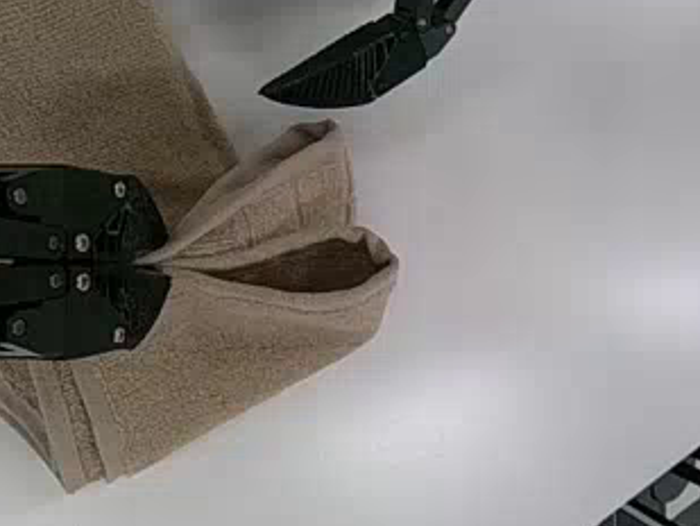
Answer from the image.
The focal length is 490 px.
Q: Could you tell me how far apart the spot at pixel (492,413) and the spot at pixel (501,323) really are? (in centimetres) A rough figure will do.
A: Somewhere around 8 centimetres.
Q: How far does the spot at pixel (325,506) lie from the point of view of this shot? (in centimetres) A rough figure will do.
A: 35 centimetres or so.
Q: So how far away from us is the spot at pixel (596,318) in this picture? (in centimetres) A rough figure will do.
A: Maybe 46 centimetres.
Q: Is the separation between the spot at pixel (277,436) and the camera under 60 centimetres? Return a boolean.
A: true
